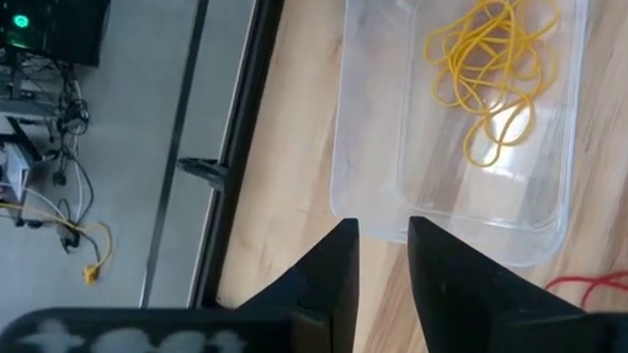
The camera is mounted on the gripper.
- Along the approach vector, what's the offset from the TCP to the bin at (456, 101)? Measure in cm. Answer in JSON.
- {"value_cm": 20.3}
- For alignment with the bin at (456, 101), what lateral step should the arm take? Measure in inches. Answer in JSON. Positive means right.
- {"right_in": 2.7}
